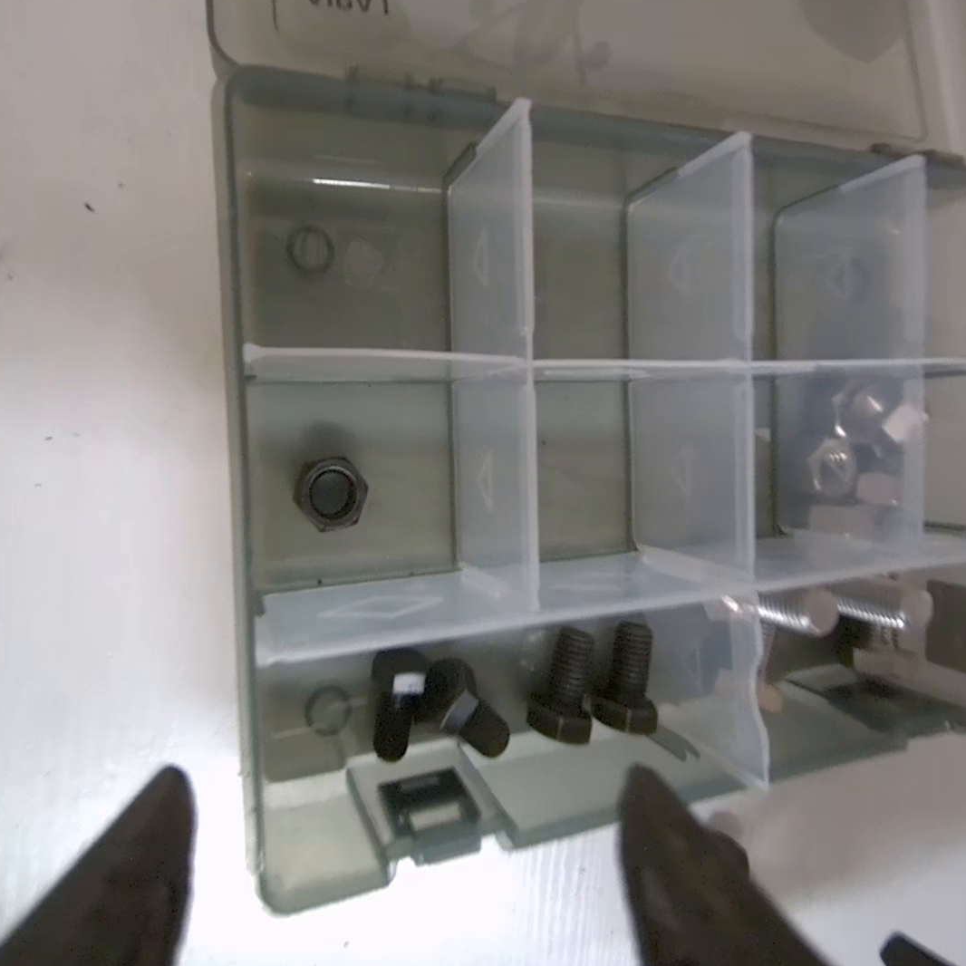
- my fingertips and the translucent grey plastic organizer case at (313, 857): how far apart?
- roughly 3.7 in
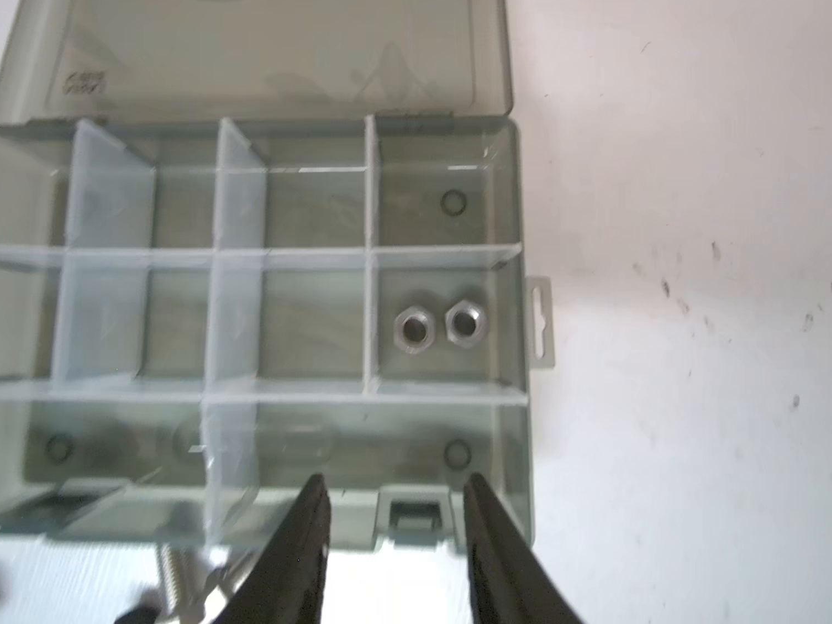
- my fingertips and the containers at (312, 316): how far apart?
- roughly 5.6 in
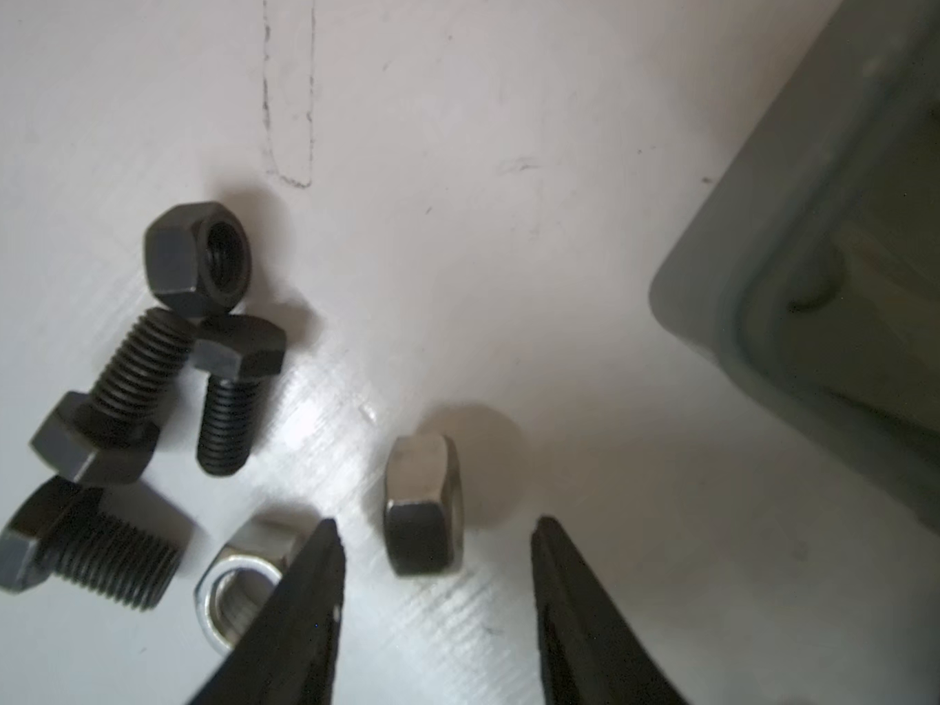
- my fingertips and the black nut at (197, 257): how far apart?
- roughly 2.9 in
